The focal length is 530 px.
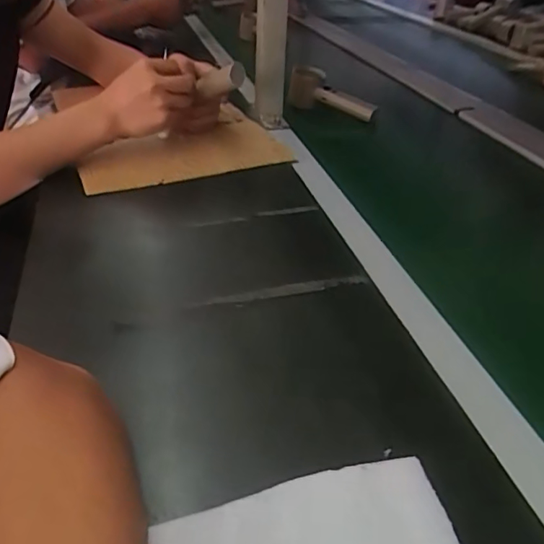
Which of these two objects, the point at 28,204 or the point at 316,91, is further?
the point at 316,91

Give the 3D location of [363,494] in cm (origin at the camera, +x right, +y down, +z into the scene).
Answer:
(5.1, 12.4, 29.6)

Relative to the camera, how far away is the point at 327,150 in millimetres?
961

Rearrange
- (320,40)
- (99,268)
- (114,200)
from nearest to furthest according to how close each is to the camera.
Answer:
(99,268) < (114,200) < (320,40)

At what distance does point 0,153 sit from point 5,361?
0.445m

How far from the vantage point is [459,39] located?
161.6 centimetres

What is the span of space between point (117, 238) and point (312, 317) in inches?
9.59

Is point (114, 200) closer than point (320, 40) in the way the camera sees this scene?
Yes

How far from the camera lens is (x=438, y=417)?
35.7 centimetres

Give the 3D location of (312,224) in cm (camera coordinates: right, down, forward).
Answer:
(4.4, -5.1, 56.6)

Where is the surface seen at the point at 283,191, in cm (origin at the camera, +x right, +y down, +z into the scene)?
(1.4, -9.4, 62.0)

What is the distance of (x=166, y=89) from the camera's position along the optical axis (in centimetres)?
65.1

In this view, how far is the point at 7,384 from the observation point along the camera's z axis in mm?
244

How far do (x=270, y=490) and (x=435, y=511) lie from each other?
90 mm

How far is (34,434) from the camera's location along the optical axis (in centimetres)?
22.2

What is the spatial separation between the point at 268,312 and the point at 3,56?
2.167 feet

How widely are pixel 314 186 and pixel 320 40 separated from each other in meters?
1.029

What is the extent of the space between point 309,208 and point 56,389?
38.2 centimetres

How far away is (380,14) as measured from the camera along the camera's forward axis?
2348mm

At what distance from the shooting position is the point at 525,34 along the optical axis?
1.410 metres

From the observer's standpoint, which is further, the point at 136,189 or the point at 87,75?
the point at 87,75

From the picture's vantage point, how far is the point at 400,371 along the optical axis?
38.9cm

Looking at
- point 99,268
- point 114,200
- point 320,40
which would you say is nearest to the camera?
point 99,268
